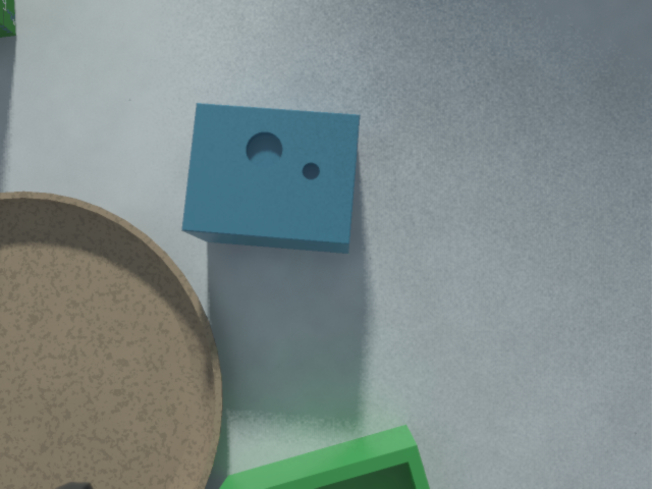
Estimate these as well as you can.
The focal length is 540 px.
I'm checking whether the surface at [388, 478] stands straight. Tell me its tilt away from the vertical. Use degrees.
About 90 deg
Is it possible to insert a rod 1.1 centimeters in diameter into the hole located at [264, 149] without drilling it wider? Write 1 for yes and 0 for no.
1
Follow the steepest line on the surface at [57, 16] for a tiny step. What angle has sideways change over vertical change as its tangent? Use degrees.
About 90 deg
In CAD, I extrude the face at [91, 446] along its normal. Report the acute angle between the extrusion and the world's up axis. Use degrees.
About 0 deg
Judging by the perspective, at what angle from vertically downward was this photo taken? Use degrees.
About 7 deg
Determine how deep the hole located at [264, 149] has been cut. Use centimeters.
About 0.4 centimeters
